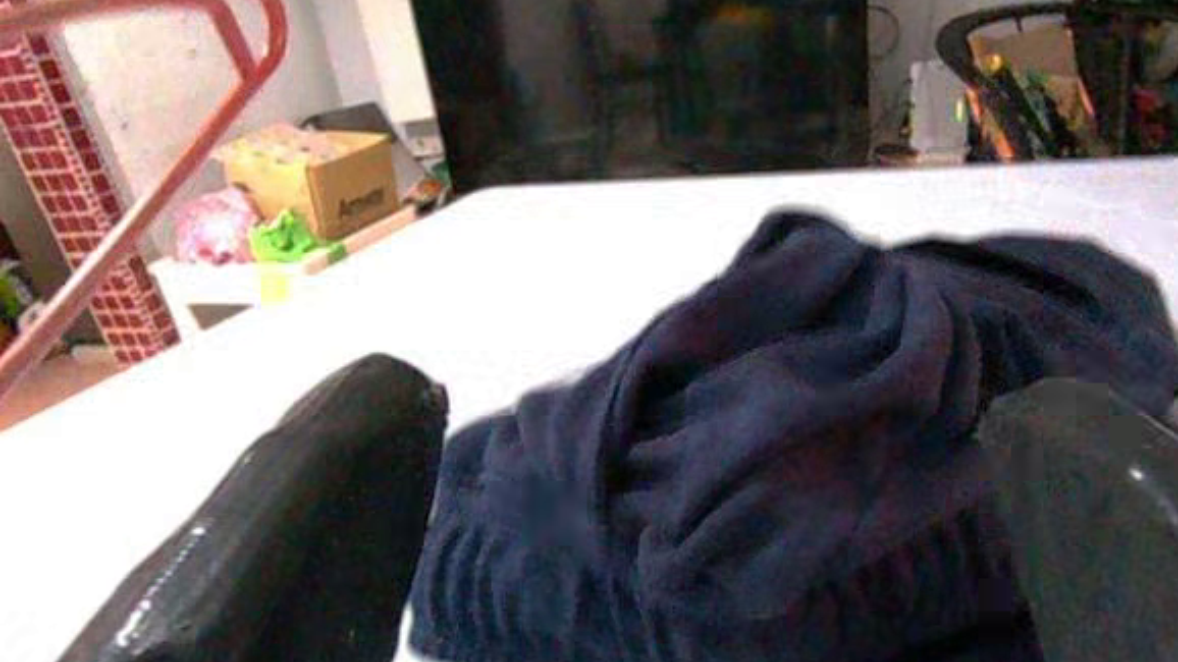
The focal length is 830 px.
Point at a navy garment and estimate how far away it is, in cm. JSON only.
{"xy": [748, 510], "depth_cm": 14.1}
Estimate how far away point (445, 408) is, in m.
0.101
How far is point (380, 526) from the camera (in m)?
0.080
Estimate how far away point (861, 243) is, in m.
0.179
